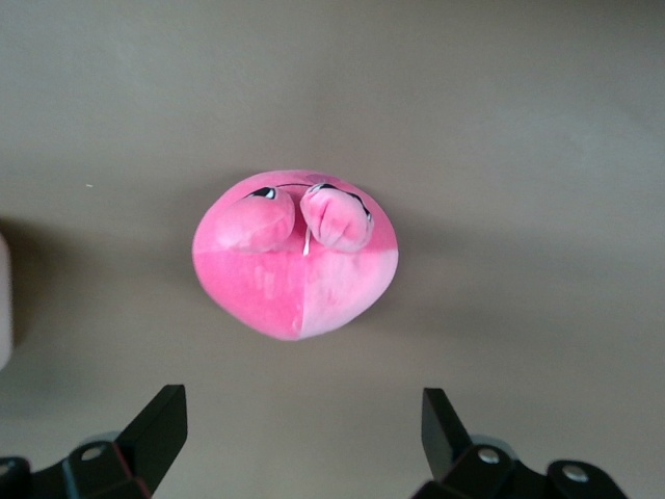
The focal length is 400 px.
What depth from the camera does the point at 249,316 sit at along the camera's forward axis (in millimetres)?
359

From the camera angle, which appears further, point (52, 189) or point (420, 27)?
point (52, 189)

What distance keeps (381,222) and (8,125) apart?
1.281 ft

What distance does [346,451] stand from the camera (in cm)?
51.9

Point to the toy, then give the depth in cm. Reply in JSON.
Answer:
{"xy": [295, 265], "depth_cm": 31.5}

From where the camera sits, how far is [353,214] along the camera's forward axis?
0.905ft

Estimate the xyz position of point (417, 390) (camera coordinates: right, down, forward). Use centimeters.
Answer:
(10.2, 17.3, 49.8)

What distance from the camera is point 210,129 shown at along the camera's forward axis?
412mm

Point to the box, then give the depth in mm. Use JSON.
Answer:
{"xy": [4, 301], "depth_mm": 432}

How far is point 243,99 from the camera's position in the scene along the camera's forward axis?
0.406 metres

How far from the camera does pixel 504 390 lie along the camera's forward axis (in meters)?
0.502

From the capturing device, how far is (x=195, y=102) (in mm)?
406

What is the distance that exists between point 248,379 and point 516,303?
33.4cm

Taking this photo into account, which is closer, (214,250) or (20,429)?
(214,250)

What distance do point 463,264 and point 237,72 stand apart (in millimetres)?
317

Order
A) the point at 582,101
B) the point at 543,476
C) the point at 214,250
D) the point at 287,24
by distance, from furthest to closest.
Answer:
the point at 582,101 > the point at 287,24 > the point at 214,250 > the point at 543,476

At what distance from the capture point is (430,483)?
3.57 inches

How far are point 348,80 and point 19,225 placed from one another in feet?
1.265

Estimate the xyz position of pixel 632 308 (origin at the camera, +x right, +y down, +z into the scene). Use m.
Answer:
(0.357, 0.069, 0.478)
